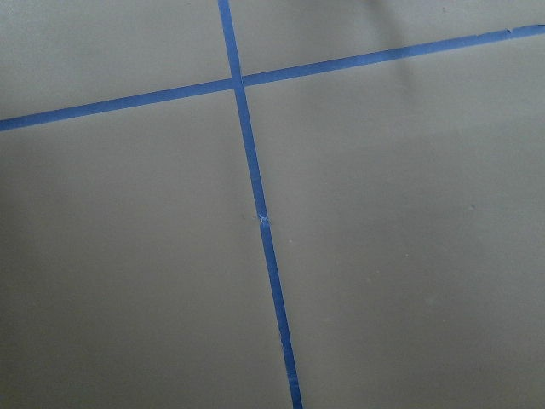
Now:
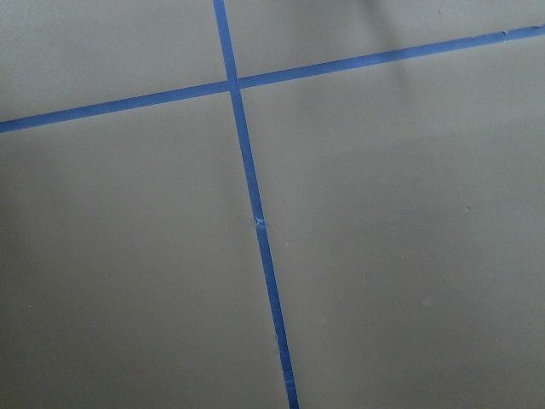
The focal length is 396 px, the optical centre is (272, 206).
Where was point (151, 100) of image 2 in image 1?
[155, 97]
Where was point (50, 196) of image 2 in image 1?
[54, 193]
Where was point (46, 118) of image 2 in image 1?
[50, 115]
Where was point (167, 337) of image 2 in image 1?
[170, 335]
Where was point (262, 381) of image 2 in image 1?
[266, 379]
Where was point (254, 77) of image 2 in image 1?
[258, 74]
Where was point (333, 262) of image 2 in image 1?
[337, 260]
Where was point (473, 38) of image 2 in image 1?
[477, 36]
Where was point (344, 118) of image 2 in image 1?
[348, 116]
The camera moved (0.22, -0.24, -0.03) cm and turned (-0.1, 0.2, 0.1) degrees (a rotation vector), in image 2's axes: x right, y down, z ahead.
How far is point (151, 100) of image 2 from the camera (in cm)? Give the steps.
Match in image 1: (155, 97)
Lens distortion: small
With the camera's turn undone = (155, 97) rotated by (0.1, -0.2, -0.1) degrees = (153, 96)
Shift in y = 96 - 100 = -4 px, too small to triangulate
Estimated depth ≈ 37.7 cm
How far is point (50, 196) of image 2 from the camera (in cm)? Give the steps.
Match in image 1: (54, 193)
Lens distortion: small
With the camera's turn undone = (54, 193) rotated by (0.1, -0.2, -0.1) degrees = (52, 193)
Shift in y = 193 - 196 = -3 px, too small to triangulate
Estimated depth ≈ 38.1 cm
